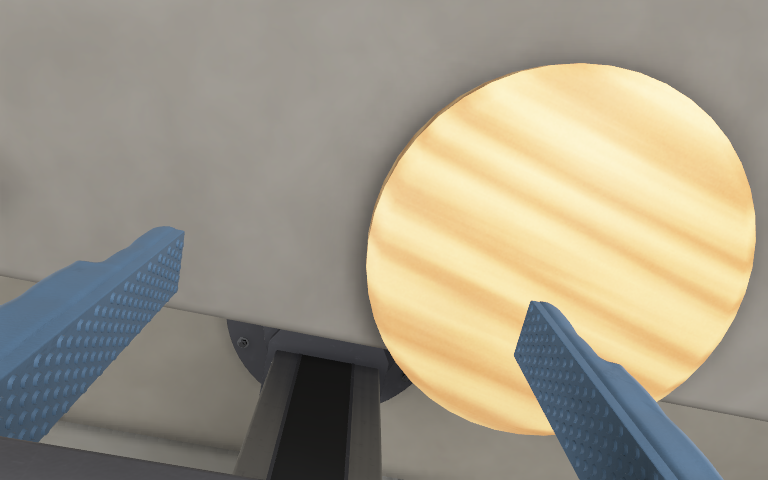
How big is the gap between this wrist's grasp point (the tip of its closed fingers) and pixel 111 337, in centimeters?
8.7

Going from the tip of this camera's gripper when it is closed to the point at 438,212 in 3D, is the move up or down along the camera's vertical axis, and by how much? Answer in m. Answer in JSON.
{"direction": "up", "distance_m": 0.039}

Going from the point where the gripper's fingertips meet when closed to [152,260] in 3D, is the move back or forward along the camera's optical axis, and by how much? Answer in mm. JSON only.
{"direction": "back", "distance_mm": 38}

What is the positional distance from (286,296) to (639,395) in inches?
12.22

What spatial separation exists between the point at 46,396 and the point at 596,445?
13.0cm

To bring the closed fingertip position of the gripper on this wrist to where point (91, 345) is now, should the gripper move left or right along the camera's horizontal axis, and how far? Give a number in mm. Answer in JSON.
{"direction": "left", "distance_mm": 61}

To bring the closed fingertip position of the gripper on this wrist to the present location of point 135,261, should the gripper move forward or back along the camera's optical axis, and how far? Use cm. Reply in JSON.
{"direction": "back", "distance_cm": 4.5}

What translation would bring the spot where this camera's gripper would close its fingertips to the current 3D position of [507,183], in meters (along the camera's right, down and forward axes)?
(0.094, -0.059, 0.168)

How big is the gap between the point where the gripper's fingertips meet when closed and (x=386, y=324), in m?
0.201

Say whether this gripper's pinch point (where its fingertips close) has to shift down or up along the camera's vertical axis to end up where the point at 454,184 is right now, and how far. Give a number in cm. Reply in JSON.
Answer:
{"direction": "up", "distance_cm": 5.8}

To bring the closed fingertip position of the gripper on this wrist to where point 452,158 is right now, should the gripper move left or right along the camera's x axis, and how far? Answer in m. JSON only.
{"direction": "right", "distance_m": 0.056}

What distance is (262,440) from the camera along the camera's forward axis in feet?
2.760

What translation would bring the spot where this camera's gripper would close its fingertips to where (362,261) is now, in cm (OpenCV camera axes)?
(-0.6, -0.4, 21.0)

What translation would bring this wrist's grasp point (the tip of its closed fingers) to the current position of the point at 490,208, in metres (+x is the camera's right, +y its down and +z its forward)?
(0.083, -0.042, 0.173)

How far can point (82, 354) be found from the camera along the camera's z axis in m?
0.130

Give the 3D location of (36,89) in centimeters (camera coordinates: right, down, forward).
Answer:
(-23.7, -10.3, 37.8)

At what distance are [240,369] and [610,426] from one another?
125.1 cm

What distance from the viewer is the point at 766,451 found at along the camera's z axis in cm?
139.3

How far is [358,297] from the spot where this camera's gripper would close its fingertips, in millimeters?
220

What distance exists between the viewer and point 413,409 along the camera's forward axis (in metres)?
1.337
